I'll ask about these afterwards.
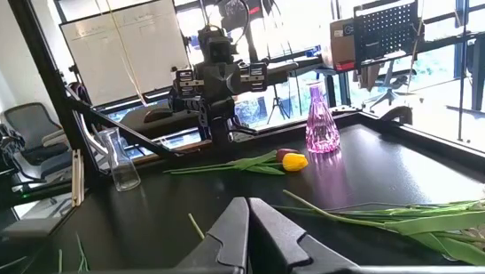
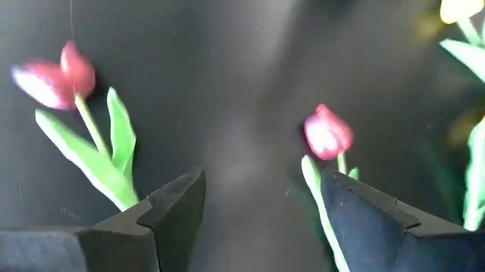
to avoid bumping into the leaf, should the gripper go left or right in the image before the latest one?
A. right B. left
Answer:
B
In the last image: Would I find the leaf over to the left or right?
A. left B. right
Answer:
A
